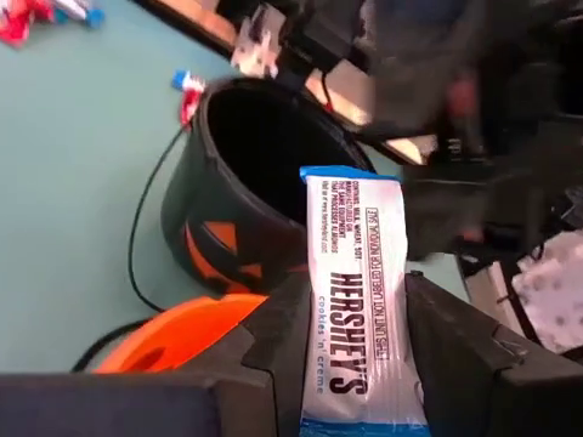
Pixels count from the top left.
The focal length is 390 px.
How far does the camera sit from the bar at pixel <357, 311> (meters)?
=> Approx. 0.100m
Please report the distance between the lens and pixel <228, 222>. In meters, please.
=> Approx. 0.283m
Range to pixel <429, 26> (meters)?
=> Approx. 0.136m
What's the camera's distance to pixel <556, 72> (meters)?
=> Approx. 0.160m
Pixel <329, 28> is further than pixel <225, 121> by how much (meters)?
=> Approx. 0.146m
What is the distance between the camera and pixel <567, 131> (meters)?
=> Approx. 0.167m
how far is pixel <228, 222> from the bar at pixel <357, 311> in real life
In meters, please.
=> Approx. 0.194m
How far away does pixel <146, 348> sit from the point where this was shot (meters)?
=> Approx. 0.184m
